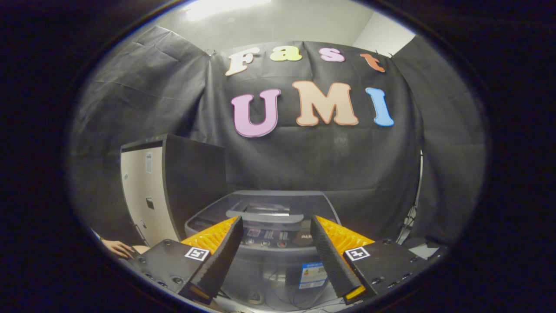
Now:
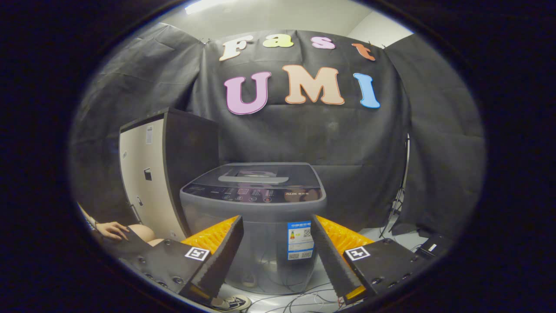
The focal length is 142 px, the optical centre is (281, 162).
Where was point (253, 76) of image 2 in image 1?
[261, 94]
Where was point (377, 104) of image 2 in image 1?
[391, 122]
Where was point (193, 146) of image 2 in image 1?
[197, 176]
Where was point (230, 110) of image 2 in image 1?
[238, 132]
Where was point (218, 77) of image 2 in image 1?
[225, 94]
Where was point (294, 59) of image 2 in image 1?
[303, 74]
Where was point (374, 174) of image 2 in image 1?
[388, 196]
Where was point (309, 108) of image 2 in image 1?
[321, 130]
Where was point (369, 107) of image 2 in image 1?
[383, 125]
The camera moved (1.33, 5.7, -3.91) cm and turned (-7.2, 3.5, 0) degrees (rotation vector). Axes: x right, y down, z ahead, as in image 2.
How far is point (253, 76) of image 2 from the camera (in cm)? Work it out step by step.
Same point in image 1: (261, 94)
Lens distortion: too large to triangulate
Depth ≈ 66.8 cm
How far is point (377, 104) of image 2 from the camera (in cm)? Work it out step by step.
Same point in image 1: (391, 122)
Lens distortion: too large to triangulate
Depth ≈ 64.4 cm
